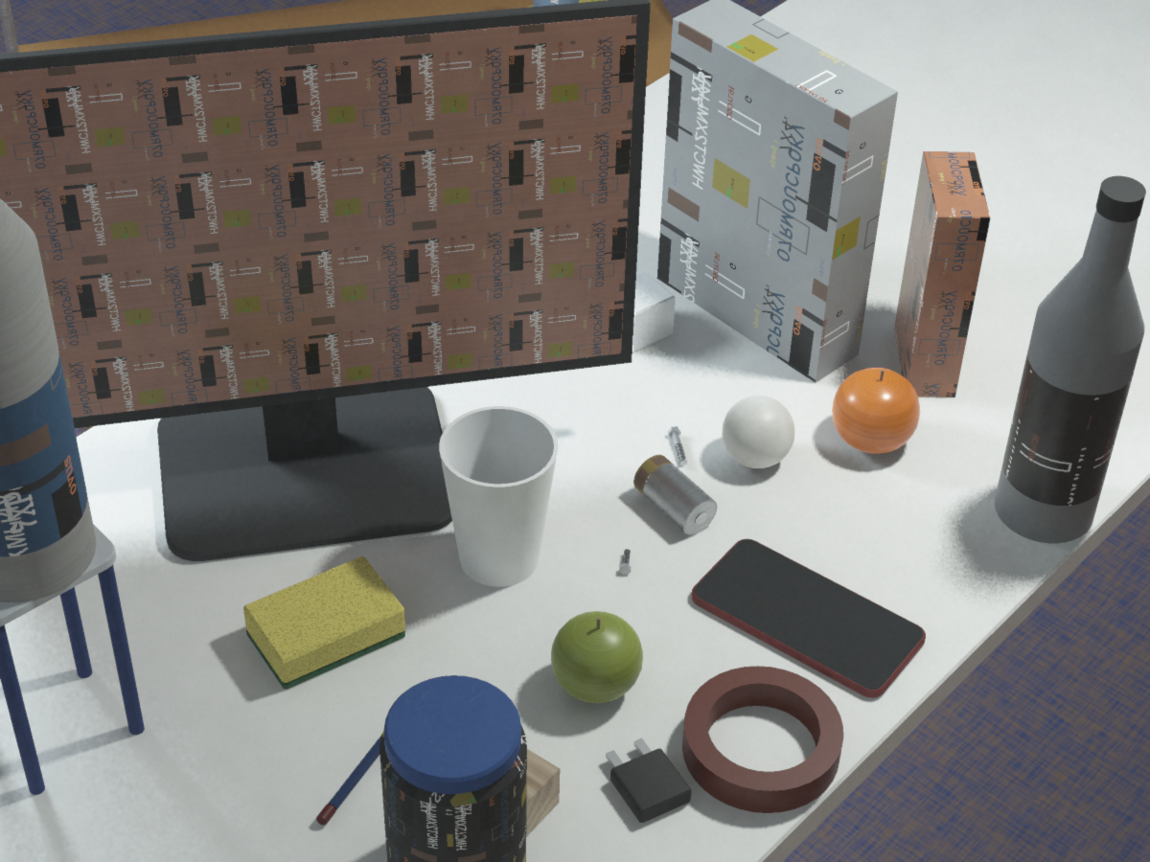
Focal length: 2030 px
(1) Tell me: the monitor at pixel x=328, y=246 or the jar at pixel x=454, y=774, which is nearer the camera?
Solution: When the monitor at pixel x=328, y=246 and the jar at pixel x=454, y=774 are compared by distance to the camera, the closer is the jar.
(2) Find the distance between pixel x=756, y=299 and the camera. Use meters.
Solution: In camera coordinates, pixel x=756, y=299 has a depth of 1.67 meters.
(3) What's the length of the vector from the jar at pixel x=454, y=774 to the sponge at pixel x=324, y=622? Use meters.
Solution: The distance from the jar at pixel x=454, y=774 to the sponge at pixel x=324, y=622 is 0.27 meters.
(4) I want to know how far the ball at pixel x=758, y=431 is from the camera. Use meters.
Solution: The distance between the lens and the ball at pixel x=758, y=431 is 1.55 meters.
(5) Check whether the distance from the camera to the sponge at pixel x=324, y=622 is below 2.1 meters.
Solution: Yes
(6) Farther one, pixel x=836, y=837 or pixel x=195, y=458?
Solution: Comparing pixel x=195, y=458 and pixel x=836, y=837, the more distant object is pixel x=836, y=837.
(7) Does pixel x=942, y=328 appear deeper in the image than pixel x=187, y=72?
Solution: Yes
